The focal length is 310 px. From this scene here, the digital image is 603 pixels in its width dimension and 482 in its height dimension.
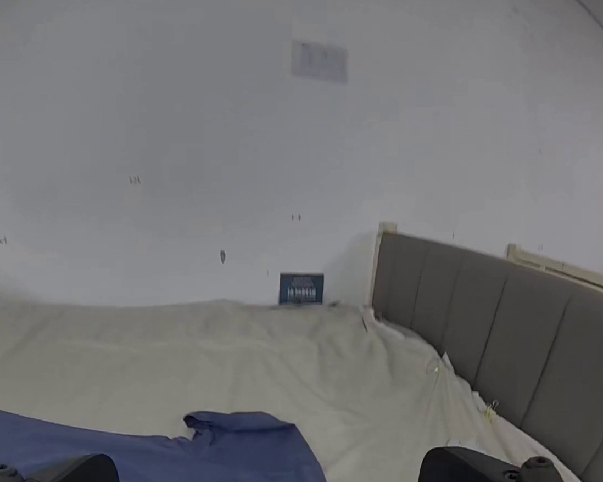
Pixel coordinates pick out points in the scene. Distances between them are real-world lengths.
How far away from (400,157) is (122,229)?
1.177 metres

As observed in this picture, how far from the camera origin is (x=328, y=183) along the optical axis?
4.121ft

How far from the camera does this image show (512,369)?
46.1 cm

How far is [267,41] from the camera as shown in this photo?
1.128 metres

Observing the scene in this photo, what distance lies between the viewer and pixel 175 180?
1.096 meters

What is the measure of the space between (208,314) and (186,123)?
713mm

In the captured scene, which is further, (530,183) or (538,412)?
(530,183)

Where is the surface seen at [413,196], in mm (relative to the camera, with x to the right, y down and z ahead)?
(507, -213, 1372)

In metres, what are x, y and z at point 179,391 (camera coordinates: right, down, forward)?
(-0.242, 0.290, 0.531)

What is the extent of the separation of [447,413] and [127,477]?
563 mm

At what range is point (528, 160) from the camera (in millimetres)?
1577

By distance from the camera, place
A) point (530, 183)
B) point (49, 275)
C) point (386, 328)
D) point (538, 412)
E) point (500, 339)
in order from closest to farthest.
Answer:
point (538, 412) < point (500, 339) < point (386, 328) < point (49, 275) < point (530, 183)

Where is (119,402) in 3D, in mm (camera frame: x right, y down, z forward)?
(-343, 291, 461)

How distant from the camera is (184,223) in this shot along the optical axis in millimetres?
1120

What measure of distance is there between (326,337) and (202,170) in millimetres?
746

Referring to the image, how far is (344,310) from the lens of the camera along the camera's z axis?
108.9 centimetres

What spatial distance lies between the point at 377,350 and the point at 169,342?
1.825ft

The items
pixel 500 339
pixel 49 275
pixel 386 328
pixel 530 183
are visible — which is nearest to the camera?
pixel 500 339

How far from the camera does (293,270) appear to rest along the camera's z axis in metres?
1.250

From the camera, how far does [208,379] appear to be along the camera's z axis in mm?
590

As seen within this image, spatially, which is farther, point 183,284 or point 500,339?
point 183,284

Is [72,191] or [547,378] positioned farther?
[72,191]

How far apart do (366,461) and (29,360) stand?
792mm
